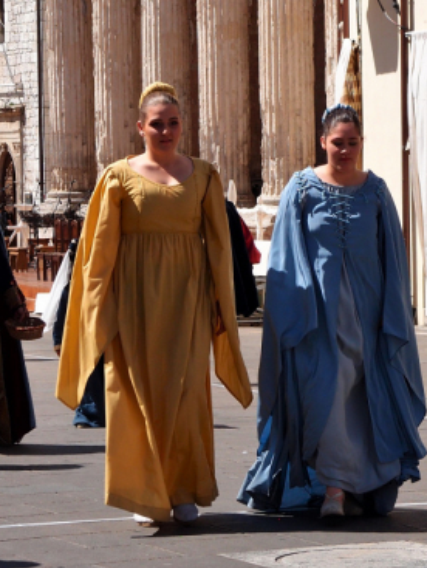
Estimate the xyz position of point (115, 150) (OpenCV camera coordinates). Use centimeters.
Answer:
(-186, -252, 3308)

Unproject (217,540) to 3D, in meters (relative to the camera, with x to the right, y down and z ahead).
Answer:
(0.02, 1.04, 7.14)

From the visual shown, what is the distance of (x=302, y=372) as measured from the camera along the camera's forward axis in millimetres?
7719

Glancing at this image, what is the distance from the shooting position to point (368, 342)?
778cm

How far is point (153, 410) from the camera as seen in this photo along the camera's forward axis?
7.57 metres

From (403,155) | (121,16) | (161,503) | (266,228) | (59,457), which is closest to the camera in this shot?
(161,503)

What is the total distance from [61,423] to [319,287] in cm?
464

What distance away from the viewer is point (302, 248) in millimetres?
7844

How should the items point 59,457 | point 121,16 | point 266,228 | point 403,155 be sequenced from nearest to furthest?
point 59,457
point 403,155
point 266,228
point 121,16

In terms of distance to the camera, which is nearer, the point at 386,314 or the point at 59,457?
the point at 386,314

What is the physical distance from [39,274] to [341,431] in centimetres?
2372

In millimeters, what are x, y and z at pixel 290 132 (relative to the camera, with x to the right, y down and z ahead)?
(1175, -2325, 26784)

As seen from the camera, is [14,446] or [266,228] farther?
[266,228]

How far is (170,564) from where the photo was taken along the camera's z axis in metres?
6.61

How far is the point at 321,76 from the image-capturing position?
1269 inches

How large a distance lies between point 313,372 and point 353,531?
2.46ft

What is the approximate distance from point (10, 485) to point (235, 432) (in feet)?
8.26

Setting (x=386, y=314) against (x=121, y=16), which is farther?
(x=121, y=16)

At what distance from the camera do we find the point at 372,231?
25.8 ft

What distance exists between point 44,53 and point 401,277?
29.3 metres

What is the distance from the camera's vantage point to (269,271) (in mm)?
7856

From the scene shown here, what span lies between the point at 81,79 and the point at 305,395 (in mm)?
28439

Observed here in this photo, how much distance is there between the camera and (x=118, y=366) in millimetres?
7631
